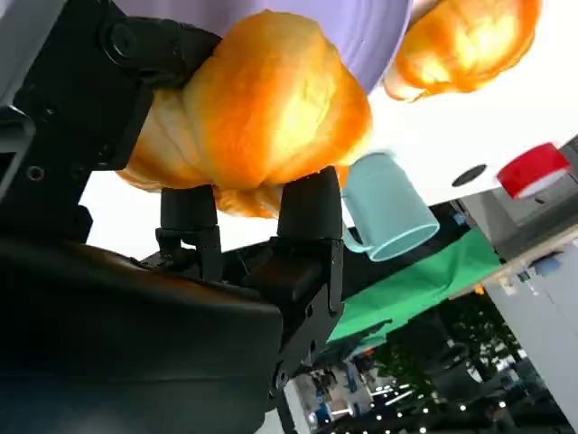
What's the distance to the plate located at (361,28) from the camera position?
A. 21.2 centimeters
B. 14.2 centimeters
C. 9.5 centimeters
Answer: A
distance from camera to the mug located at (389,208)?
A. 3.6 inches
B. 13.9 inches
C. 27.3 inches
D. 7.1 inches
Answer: B
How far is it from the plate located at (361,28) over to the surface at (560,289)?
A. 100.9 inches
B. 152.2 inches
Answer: A
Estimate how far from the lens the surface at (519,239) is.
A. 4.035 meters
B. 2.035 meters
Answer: B
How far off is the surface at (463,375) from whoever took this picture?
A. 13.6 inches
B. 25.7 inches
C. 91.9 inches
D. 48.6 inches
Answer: C
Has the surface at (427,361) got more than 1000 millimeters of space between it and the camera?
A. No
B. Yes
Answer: B
